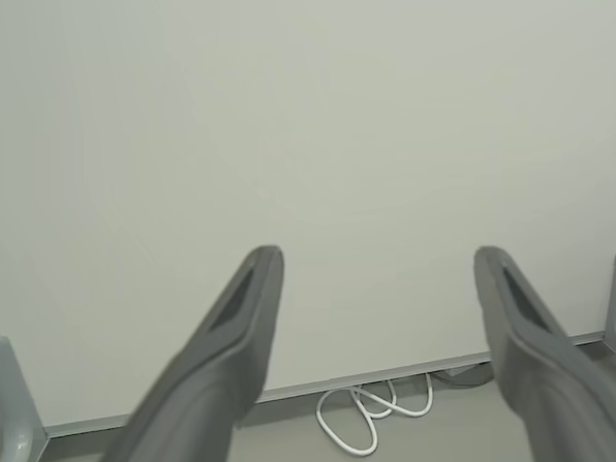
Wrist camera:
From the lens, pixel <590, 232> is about 752 mm away.
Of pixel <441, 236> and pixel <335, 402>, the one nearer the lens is pixel <441, 236>.
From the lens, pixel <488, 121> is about 674 mm away.
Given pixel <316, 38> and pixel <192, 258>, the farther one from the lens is pixel <192, 258>.
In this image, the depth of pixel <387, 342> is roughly 798 mm.
